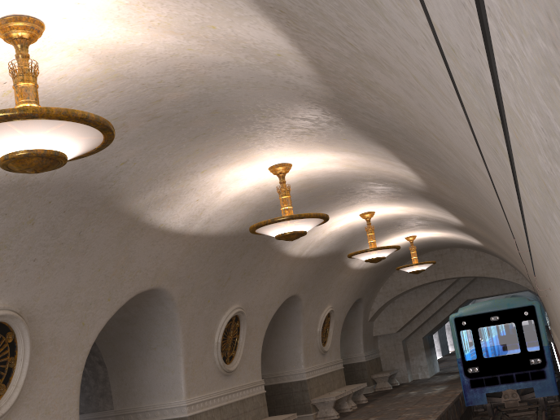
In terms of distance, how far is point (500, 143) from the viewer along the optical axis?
5.13ft

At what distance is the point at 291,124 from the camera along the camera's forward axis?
23.6 ft

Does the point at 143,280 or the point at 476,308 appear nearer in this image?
the point at 143,280

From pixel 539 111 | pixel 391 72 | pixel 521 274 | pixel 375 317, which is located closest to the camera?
pixel 539 111

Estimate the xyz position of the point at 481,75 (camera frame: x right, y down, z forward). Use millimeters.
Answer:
(320, -214, 1149)

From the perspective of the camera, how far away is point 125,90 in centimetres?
589

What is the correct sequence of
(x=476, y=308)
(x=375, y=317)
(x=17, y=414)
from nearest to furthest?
(x=17, y=414)
(x=476, y=308)
(x=375, y=317)

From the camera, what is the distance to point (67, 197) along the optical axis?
7181 millimetres

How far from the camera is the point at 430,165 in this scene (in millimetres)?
6739

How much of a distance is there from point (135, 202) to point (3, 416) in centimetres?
263

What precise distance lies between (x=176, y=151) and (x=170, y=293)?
3401mm

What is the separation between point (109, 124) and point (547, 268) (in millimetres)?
2741

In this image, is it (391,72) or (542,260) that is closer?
(542,260)

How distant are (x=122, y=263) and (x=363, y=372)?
581 inches

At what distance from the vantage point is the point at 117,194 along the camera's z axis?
777 centimetres

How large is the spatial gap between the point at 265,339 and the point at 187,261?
709 cm

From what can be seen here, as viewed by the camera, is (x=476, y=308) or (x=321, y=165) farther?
(x=476, y=308)

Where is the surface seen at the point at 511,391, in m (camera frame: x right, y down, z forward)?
(5.44, 4.27, 16.75)

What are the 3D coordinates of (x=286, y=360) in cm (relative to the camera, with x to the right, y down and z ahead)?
(14, 356, 1690)

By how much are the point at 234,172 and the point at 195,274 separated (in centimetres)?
254

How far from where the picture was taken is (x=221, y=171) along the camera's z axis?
8.65 m

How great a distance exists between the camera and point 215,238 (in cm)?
1059

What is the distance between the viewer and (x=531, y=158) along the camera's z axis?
1.07 m
